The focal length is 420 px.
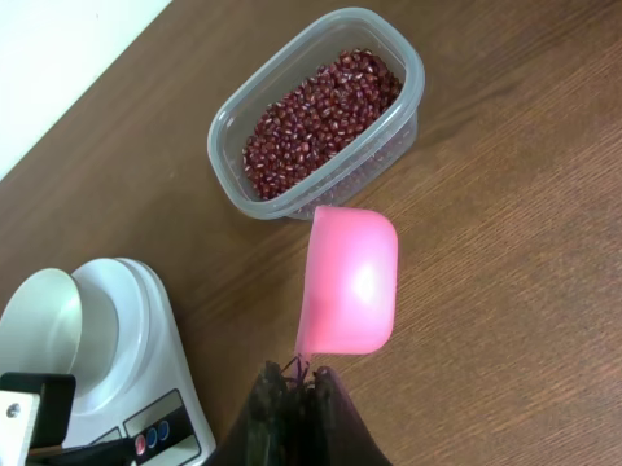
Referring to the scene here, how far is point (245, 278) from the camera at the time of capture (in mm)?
368

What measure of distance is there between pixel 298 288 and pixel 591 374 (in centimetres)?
20.1

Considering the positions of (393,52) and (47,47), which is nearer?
(393,52)

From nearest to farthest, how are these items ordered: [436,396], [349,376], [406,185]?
[436,396] → [349,376] → [406,185]

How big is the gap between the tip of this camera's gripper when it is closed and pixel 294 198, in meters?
0.194

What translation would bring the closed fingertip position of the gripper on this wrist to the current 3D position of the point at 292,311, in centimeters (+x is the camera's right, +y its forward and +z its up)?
(-1.4, 24.3, -2.8)

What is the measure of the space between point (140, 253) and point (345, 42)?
291 millimetres

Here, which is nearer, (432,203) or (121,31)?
(432,203)

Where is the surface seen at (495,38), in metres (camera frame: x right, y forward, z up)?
(0.143, 0.324, 0.151)

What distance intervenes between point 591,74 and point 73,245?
1.759 ft

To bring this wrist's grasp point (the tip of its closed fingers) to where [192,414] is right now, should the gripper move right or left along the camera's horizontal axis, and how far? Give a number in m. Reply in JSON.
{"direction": "left", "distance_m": 0.093}

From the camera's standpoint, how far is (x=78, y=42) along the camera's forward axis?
53.9 cm

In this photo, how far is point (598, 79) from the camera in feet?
0.923

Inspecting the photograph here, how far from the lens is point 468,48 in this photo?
13.08 inches

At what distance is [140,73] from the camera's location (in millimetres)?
538

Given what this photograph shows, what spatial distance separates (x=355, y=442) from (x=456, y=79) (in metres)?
0.324

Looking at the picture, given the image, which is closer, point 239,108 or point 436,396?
point 436,396

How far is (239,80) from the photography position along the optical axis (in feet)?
1.464

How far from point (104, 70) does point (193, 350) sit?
0.433 meters

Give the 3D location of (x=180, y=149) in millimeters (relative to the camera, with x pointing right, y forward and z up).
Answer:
(-142, 458, 91)

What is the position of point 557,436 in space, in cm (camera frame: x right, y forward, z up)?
(14.0, 23.7, -11.6)

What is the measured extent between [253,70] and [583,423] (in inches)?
15.97

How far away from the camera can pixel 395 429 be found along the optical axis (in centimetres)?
27.8

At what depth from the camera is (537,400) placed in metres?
0.247

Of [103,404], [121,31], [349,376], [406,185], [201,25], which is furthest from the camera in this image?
[121,31]

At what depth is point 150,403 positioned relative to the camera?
0.349 m

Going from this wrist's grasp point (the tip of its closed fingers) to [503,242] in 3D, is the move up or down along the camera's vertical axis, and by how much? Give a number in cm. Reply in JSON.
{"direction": "up", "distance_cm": 2.8}
